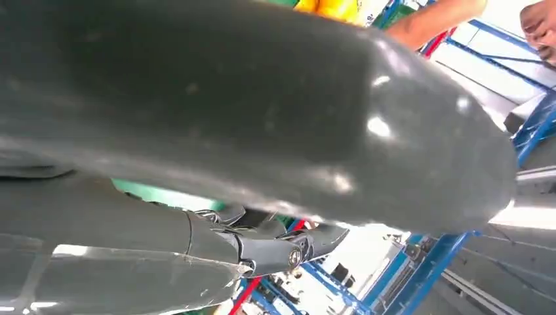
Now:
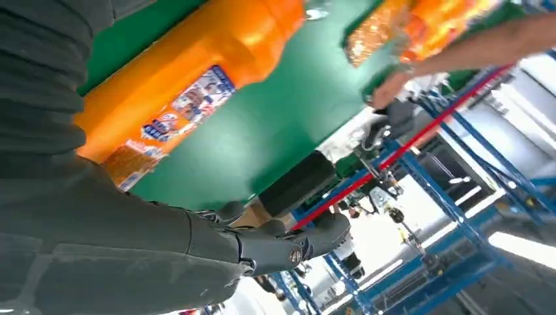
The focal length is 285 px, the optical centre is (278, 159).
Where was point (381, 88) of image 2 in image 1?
hidden
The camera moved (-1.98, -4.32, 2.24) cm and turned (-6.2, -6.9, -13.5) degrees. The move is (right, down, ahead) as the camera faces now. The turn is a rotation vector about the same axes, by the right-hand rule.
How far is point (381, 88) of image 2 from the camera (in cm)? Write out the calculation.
Match in image 1: hidden, so can't triangulate
Depth ≈ 70.5 cm
